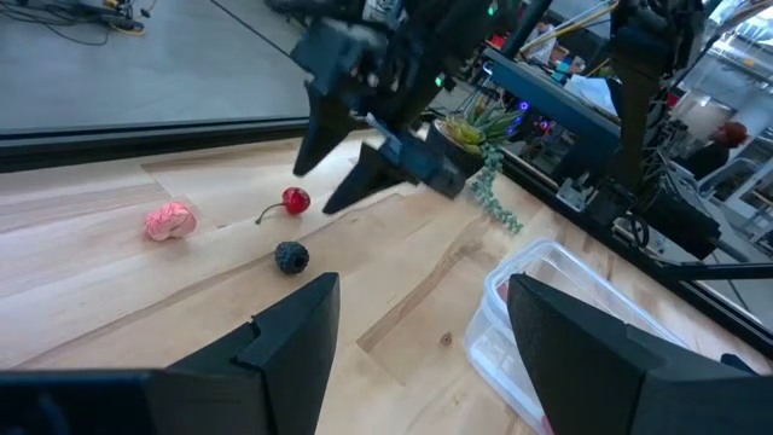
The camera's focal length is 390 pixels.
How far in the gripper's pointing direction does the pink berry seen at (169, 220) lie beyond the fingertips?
That'd be 142 millimetres.

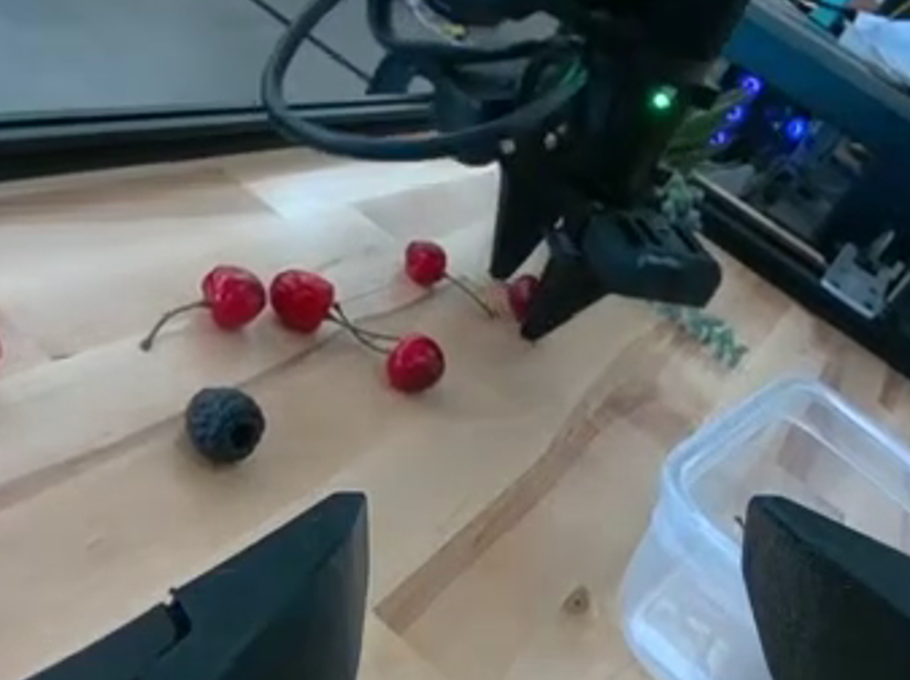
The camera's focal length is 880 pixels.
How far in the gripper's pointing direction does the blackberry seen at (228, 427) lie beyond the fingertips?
That'd be 157 millimetres.

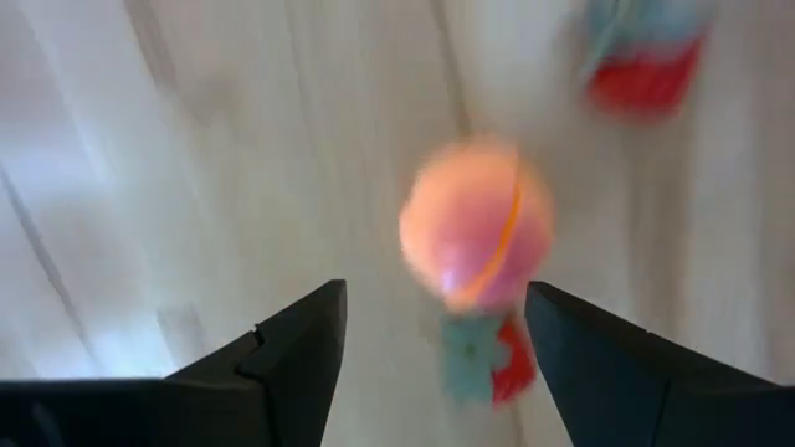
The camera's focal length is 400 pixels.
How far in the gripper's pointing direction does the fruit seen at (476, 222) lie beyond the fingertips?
That'd be 19 millimetres.

